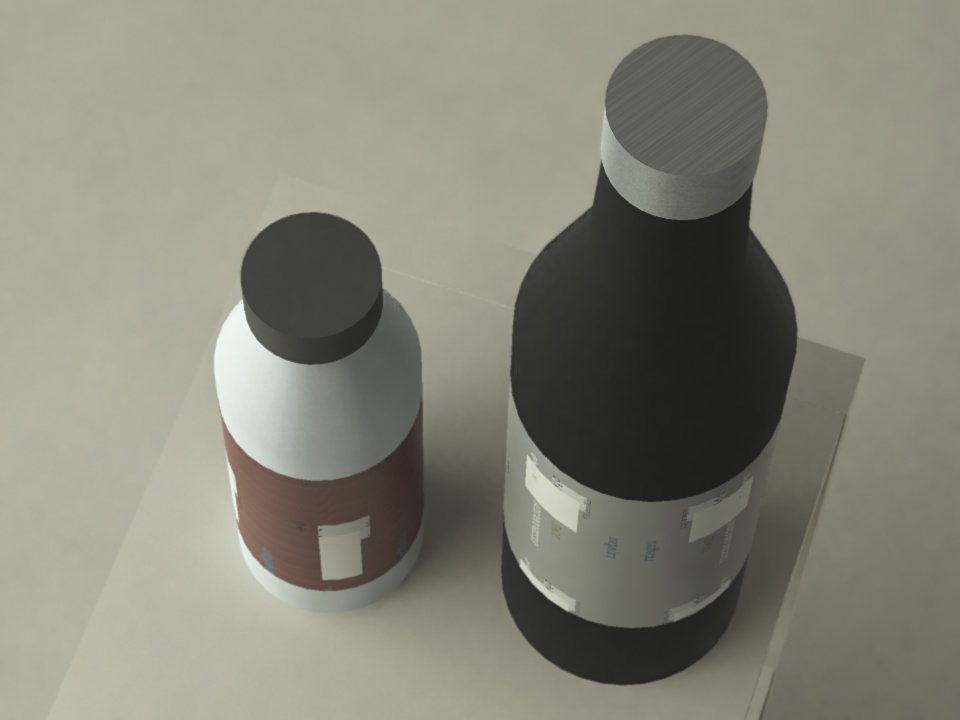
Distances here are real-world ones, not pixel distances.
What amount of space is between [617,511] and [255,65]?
2.163 ft

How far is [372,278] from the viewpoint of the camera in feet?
2.20

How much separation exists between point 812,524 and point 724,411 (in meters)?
0.23

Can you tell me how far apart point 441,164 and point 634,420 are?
653 millimetres

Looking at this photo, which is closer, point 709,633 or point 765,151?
point 709,633

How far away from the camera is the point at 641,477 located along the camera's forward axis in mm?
662

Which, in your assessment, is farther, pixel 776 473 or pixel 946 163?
pixel 946 163

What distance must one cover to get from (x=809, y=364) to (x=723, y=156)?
24.4cm

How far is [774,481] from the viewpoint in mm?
801

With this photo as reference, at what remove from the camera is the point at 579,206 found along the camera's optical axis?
1.28 m

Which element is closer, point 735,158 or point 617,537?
point 735,158

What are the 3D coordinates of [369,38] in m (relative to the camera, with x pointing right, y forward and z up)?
(-0.046, 1.315, 0.134)

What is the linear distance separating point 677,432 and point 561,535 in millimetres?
67

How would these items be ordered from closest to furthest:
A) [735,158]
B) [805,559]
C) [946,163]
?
[735,158]
[805,559]
[946,163]

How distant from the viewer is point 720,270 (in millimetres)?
615

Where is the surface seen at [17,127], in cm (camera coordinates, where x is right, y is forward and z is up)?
(-18.9, 129.5, 9.5)

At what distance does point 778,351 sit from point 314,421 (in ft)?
0.35

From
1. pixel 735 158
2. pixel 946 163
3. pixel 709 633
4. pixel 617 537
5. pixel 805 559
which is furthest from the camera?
pixel 946 163

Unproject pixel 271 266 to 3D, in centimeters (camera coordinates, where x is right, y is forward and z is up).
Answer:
(-4.4, 67.0, 2.0)

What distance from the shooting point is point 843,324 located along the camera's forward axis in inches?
49.63

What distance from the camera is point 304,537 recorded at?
74.1 cm

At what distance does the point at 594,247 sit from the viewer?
0.62 meters

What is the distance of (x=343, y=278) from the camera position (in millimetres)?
669
